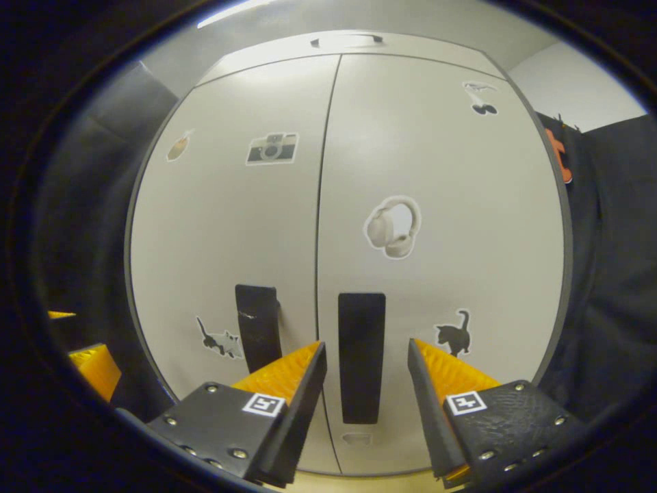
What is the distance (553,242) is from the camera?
12.8cm

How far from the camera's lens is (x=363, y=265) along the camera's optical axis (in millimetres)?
156

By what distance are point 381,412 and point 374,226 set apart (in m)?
0.196

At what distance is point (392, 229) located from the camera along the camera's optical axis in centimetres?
15.5

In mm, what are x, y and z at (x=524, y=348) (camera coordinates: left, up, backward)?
(-189, -118, -128)

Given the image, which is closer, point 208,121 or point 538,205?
point 538,205

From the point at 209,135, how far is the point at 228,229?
0.447ft

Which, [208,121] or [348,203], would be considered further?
[208,121]

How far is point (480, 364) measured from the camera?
13.6 centimetres

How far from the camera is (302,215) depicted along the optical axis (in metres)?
0.165

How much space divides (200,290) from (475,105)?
356 millimetres

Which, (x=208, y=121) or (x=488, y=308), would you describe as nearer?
(x=488, y=308)

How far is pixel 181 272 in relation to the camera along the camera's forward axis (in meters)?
0.182

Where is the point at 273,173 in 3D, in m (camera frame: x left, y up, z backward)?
(0.048, 0.069, -0.172)

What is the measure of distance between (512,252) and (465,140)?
0.125 meters

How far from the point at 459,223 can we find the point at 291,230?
13.1 centimetres

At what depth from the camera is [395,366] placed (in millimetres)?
148

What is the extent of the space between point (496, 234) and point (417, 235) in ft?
0.237

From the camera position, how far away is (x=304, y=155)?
0.556 ft

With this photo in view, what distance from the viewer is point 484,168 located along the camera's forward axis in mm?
145

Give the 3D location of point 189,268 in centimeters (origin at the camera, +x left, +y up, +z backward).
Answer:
(13.6, -2.2, -18.0)
